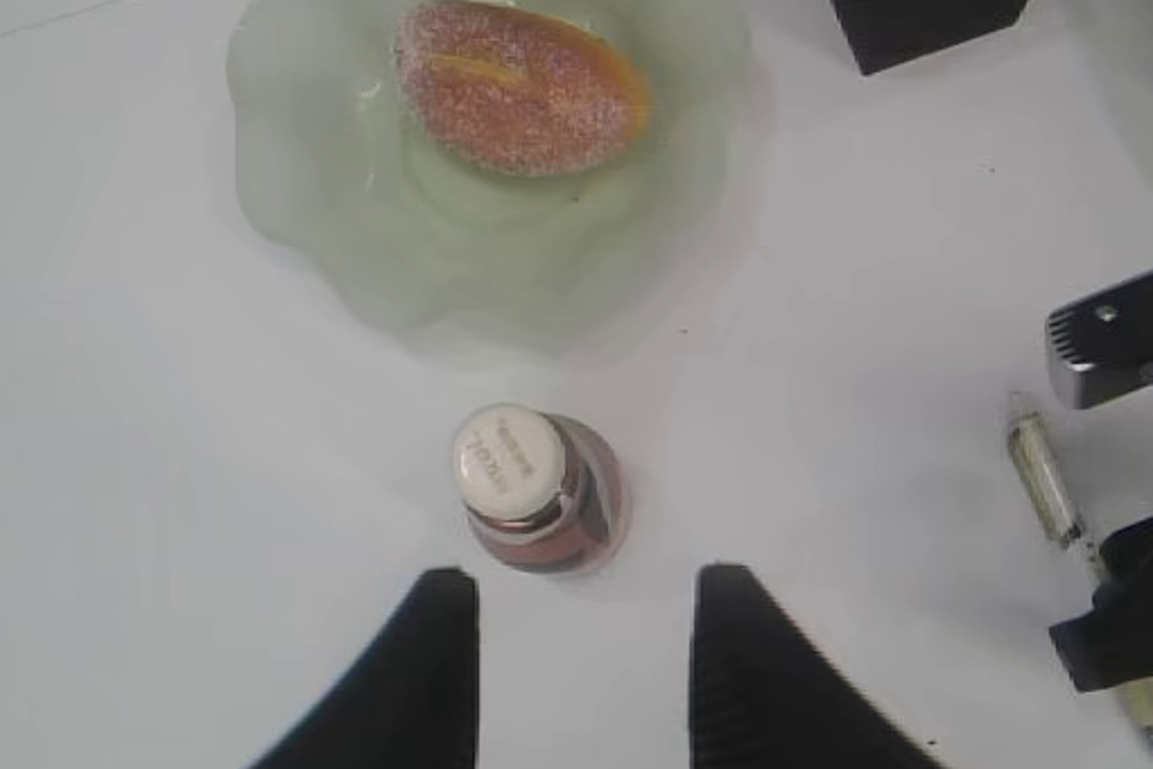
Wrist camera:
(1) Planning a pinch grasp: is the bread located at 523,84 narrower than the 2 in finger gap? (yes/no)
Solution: no
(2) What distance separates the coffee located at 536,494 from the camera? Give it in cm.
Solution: 31.0
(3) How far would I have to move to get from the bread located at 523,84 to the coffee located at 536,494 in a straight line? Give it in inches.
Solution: 8.0
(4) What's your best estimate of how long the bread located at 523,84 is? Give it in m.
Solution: 0.107
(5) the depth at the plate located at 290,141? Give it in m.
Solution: 0.479
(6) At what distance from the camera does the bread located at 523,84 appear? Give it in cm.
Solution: 44.8
